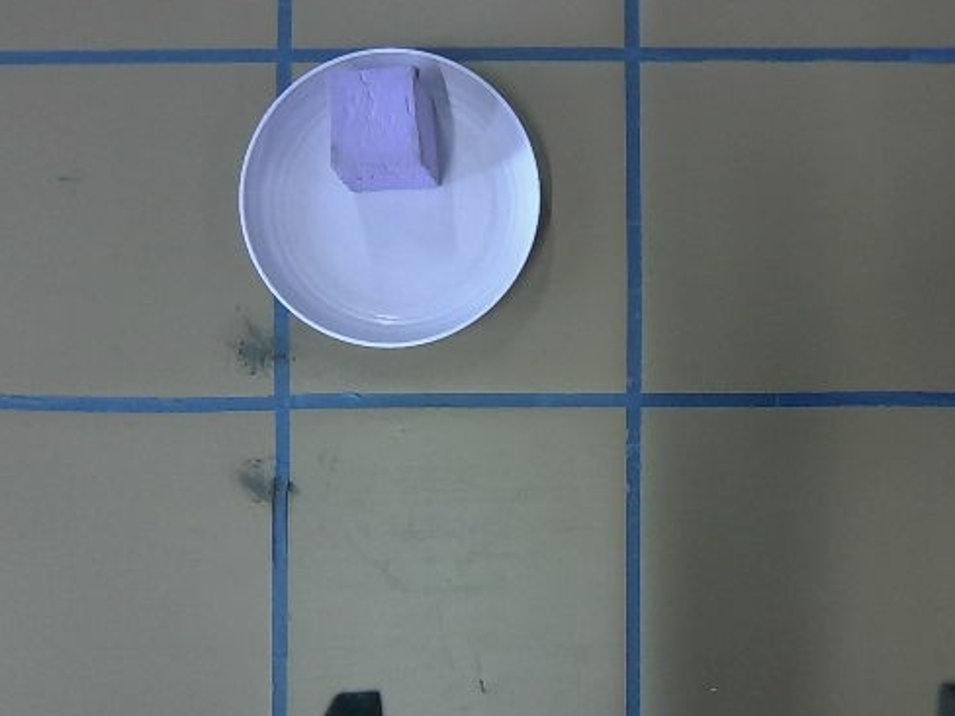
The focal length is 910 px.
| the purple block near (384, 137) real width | 6.7 centimetres. |
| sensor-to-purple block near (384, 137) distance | 55.8 centimetres. |
